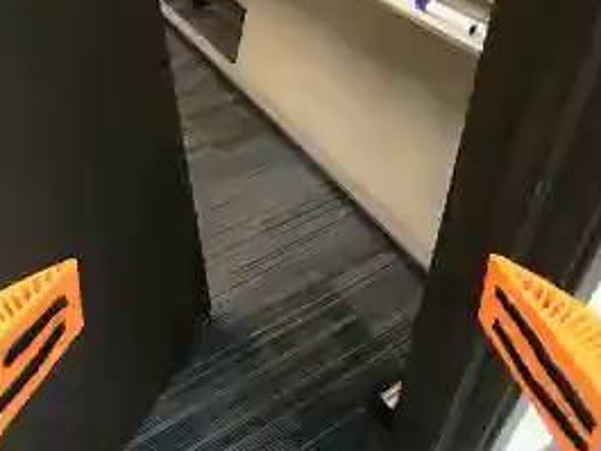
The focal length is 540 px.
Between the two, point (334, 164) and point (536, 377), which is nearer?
point (536, 377)

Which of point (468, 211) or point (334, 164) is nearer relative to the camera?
point (468, 211)

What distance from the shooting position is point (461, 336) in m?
0.606

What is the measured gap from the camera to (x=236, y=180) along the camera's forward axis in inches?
59.68

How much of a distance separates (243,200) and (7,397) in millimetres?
1325

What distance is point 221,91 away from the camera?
1.814 m

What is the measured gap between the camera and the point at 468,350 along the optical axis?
0.604m

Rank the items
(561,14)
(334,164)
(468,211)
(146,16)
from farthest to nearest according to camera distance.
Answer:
(334,164) > (146,16) > (468,211) > (561,14)

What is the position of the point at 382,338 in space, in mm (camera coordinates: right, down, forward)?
(169, 232, 1198)

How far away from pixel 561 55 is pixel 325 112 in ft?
3.701

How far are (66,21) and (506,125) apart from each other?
45.1 centimetres

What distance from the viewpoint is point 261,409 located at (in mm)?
1090

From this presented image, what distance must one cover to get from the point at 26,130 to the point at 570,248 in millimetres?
519

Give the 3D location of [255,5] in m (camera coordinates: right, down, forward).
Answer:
(-0.135, -0.662, 1.557)

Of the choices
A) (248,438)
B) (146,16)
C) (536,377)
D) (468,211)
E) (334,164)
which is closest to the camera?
(536,377)

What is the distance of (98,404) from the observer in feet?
2.909

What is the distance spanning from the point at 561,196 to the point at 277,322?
0.878m

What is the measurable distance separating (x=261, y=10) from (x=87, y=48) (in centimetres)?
104.7

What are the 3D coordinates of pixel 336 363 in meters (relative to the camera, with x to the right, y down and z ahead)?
(0.071, 0.274, 1.158)

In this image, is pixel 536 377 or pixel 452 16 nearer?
pixel 536 377

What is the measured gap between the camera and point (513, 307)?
0.171m

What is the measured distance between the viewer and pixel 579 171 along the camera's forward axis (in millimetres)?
386

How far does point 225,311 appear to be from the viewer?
1.236 metres
